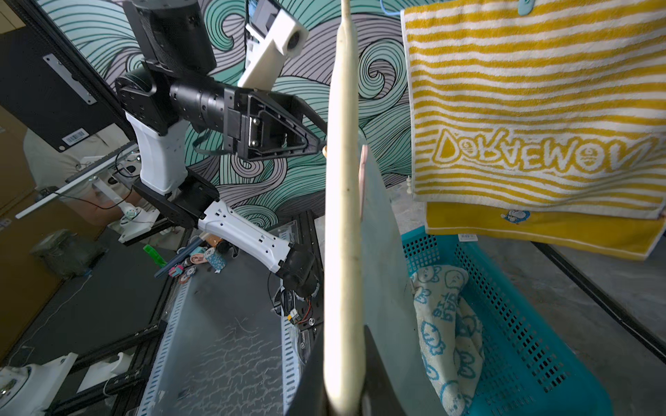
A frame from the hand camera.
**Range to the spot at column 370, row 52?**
24.3 inches

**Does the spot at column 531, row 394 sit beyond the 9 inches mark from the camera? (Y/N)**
Y

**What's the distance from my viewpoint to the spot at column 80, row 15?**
18.3 inches

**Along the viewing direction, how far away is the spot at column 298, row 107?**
11.3 inches

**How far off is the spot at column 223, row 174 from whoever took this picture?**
28.2 inches

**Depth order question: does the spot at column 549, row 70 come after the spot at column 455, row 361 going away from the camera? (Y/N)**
N

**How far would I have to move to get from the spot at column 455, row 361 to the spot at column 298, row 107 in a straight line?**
18.6 inches

